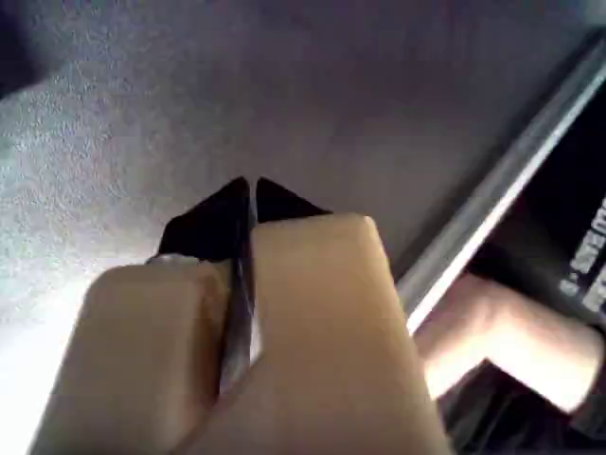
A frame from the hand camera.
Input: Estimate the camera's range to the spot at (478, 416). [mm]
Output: 656 millimeters
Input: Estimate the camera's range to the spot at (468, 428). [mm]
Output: 657 millimeters
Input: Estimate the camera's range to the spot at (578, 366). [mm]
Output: 575 millimeters
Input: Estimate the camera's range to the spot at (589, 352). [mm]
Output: 578 millimeters
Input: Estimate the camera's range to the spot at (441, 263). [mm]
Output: 459 millimeters
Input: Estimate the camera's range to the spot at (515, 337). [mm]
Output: 579 millimeters
